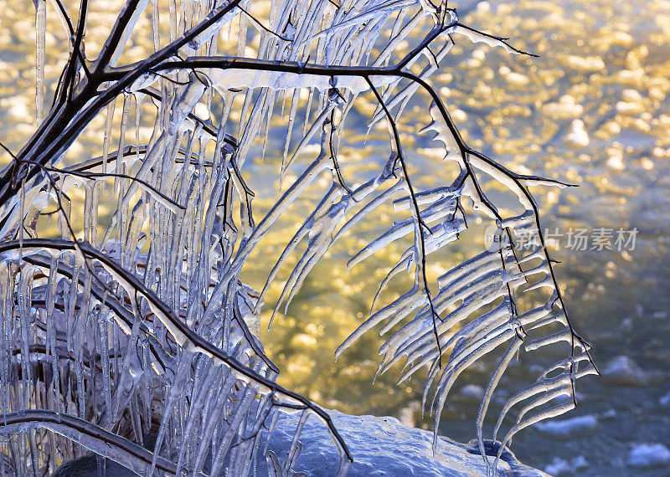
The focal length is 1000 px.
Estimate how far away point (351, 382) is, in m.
2.548
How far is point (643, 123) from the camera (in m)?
3.517
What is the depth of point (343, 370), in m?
2.576
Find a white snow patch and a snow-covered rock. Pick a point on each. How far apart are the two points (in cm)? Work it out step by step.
White snow patch: at (569, 427), depth ≈ 247.5 cm
Snow-covered rock: at (364, 447), depth ≈ 168.0 cm
Difference in the image plane ≈ 54.1 cm
Depth difference = 247.5 - 168.0 = 79.5 cm
Straight-line distance = √(difference in the image plane² + depth difference²) = √(54.1² + 79.5²) = 96.2 cm
